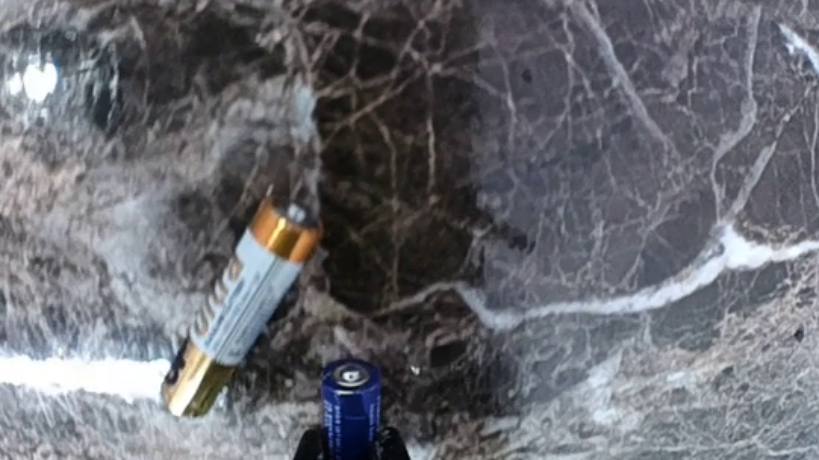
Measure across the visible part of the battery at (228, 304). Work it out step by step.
Actual size ≈ 1.0 cm
Endpoints: (209, 293), (263, 326)
Size in the image = √((263 - 209)² + (326 - 293)²) = 63 px
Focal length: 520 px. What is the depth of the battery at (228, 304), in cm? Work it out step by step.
Distance = focal length × actual size / size in the image = 520 × 1.0 / 63 = 8.3 cm
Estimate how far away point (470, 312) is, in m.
0.089
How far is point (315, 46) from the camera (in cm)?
7.6
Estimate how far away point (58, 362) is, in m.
0.090
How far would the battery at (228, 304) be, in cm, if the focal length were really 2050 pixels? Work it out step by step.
Distance = focal length × actual size / size in the image = 2050 × 1.0 / 63 = 32.5 cm
